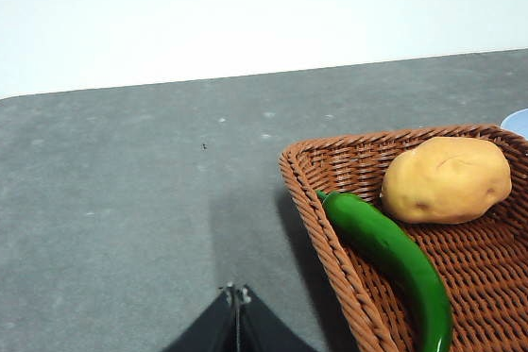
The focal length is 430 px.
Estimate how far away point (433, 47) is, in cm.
71.3
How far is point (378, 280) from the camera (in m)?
0.28
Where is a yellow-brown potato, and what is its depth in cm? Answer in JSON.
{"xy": [447, 179], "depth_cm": 29.2}
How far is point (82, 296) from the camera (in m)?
0.30
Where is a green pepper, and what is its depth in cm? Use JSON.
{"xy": [396, 263], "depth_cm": 26.3}
